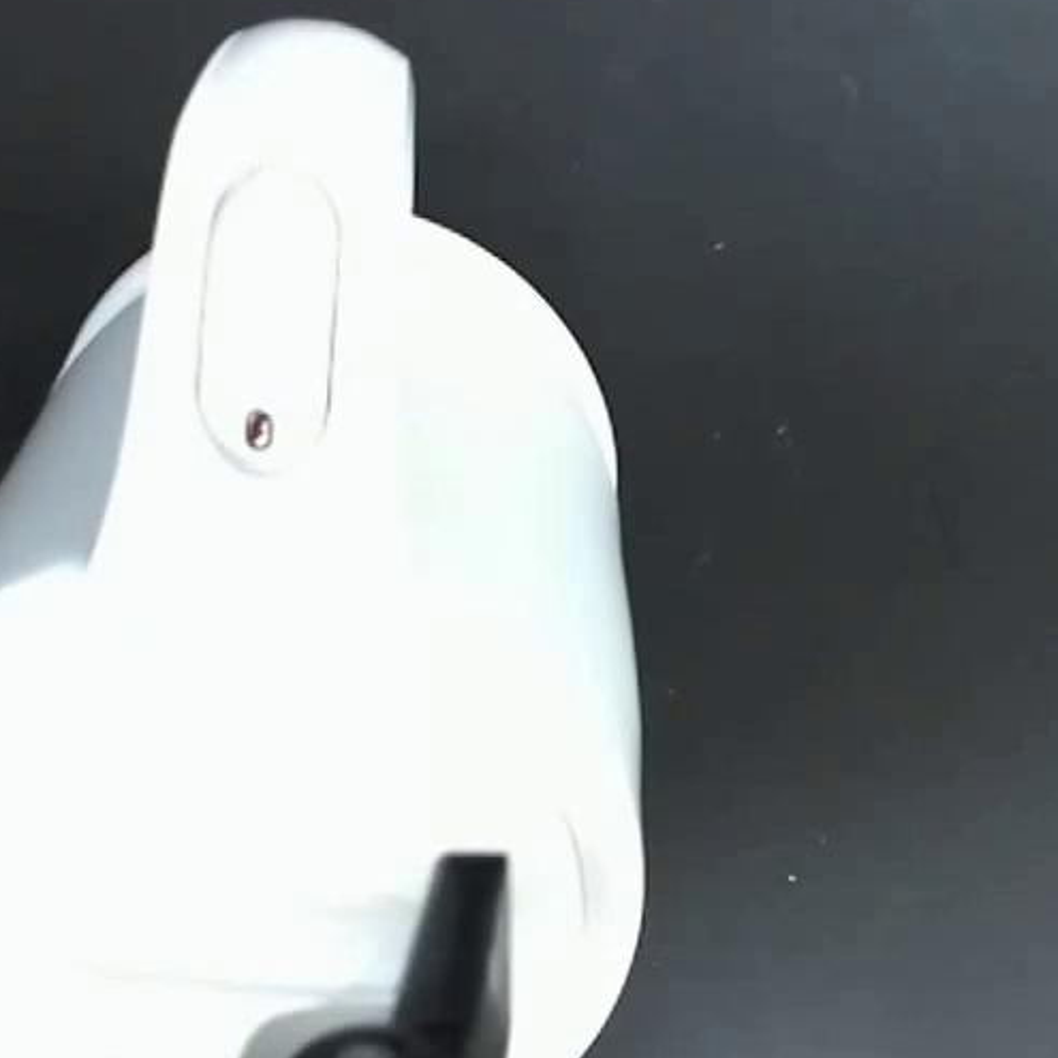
Query: If the robot turned its wrist camera as little as possible so that the oval inset just slipped out of view, would it turn left or right? Answer in JSON.
Result: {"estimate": "right"}
Query: Taking image rows numbered from the top, is the row of the handle minus the row of the oval inset negative or positive? Answer in JSON.
Result: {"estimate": "negative"}
Query: After the wrist spins the camera 360 degrees about its viewing axis, where does the handle appear, left or right? Answer in JSON.
Result: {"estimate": "left"}
